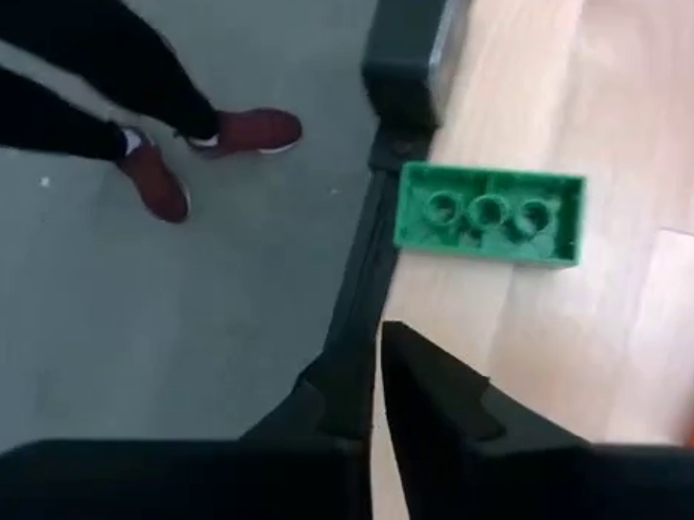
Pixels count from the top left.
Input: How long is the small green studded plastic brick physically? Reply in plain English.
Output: Measured end to end, the small green studded plastic brick is approximately 0.063 meters.
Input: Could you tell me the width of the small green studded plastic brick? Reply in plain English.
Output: Side to side, the width of the small green studded plastic brick is about 0.032 meters.
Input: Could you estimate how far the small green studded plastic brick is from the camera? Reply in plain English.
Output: The z-distance from the camera to the small green studded plastic brick is 0.177 meters.
